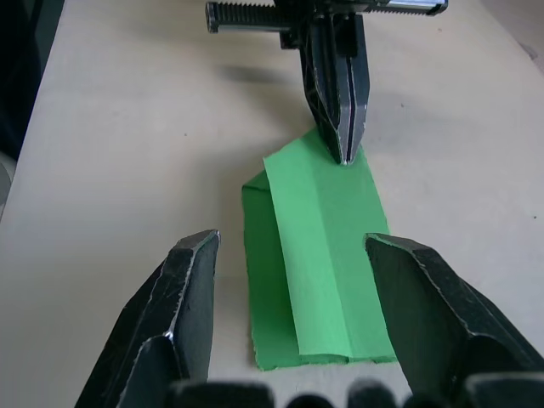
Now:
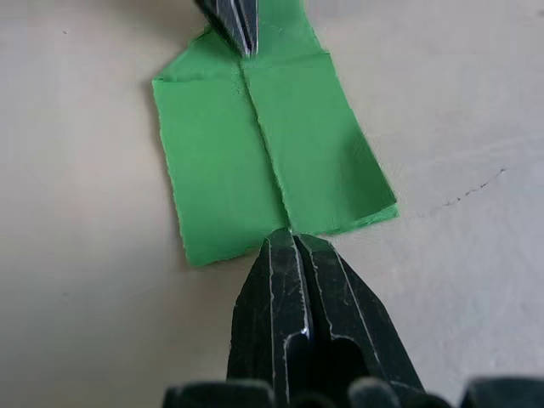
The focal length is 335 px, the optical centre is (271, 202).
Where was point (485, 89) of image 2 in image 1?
[482, 273]
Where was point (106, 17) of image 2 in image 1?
[197, 128]
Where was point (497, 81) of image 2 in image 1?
[490, 268]
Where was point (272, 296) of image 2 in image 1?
on the gripper
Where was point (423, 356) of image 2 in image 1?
out of view
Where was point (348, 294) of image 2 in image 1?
on the gripper
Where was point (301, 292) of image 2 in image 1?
on the gripper
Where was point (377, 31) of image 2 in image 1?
[407, 202]
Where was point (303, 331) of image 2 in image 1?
on the gripper
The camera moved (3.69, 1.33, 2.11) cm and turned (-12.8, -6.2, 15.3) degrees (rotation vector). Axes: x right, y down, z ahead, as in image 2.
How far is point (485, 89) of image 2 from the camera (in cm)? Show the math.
Same point in image 1: (482, 273)
Lens distortion: small
With the camera's turn undone = (482, 273) rotated by (12.8, 6.2, -15.3) degrees = (538, 133)
Disparity in x = 538 - 485 = 53 px
Pixels from centre = 538 - 271 = 267 px
Depth = (focal length · move right - pixels from centre · move ahead) / disparity = (335 · 3.69 - 267 · 2.11) / 53 = (1236.15 - 563.37) / 53 = 672.78 / 53 = 12.7 cm
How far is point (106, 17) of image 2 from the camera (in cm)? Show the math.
Same point in image 1: (197, 128)
Lens distortion: small
With the camera's turn undone = (197, 128) rotated by (12.8, 6.2, -15.3) degrees = (202, 67)
Disparity in x = 202 - 106 = 96 px
Pixels from centre = 202 - 271 = -69 px
Depth = (focal length · move right - pixels from centre · move ahead) / disparity = (335 · 3.69 - (-69) · 2.11) / 96 = (1236.15 - (-145.59)) / 96 = 1381.74 / 96 = 14.4 cm
